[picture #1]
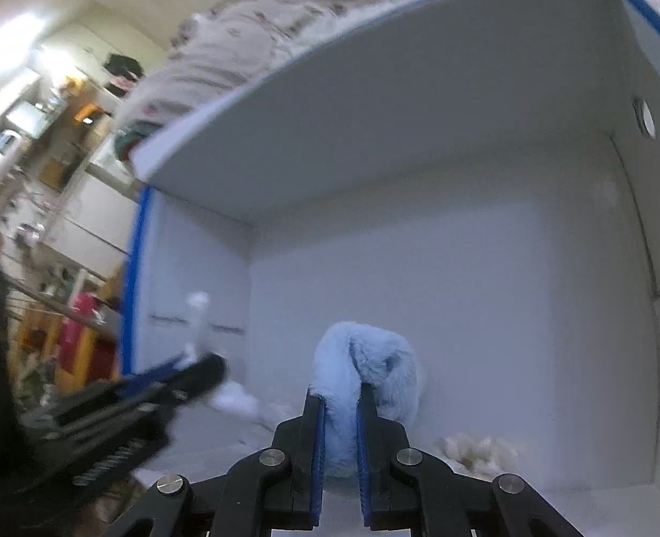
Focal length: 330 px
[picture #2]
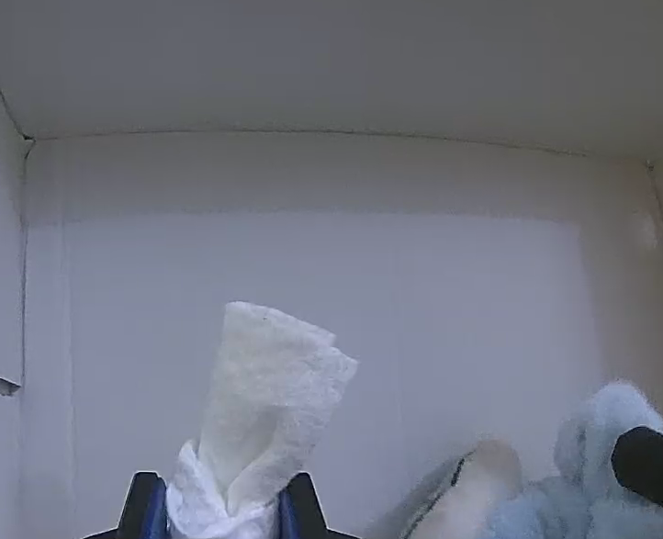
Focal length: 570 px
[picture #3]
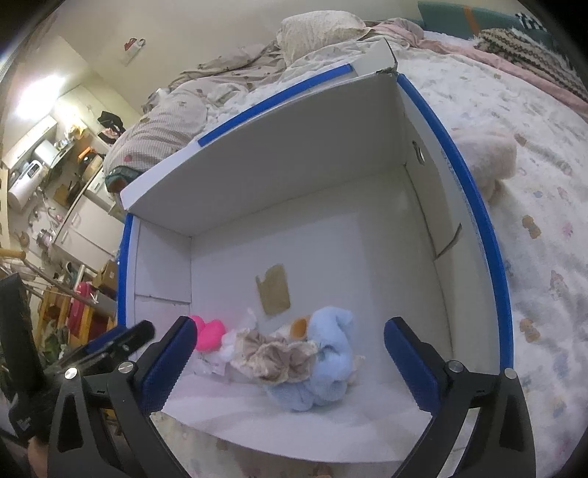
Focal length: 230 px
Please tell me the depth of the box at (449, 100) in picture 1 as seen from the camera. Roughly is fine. 16cm
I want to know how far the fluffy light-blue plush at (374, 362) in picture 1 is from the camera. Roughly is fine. 12cm
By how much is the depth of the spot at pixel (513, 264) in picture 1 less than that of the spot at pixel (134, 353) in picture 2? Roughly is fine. 3cm
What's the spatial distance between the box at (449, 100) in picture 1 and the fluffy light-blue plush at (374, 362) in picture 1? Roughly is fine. 14cm
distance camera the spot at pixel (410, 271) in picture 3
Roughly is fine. 19cm
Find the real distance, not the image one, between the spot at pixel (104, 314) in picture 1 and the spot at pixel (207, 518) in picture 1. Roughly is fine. 191cm
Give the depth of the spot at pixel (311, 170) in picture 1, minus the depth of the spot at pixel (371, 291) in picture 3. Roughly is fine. 3cm
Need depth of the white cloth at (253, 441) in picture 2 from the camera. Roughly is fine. 11cm
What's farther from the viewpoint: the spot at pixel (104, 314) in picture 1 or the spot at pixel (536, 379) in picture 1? the spot at pixel (104, 314) in picture 1
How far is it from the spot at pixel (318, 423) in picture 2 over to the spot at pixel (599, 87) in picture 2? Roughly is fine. 20cm
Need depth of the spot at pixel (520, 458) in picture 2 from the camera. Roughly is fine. 22cm
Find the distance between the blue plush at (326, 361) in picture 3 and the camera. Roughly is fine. 13cm
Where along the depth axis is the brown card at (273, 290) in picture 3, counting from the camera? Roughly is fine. 25cm
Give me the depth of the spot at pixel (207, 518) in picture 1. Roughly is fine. 6cm
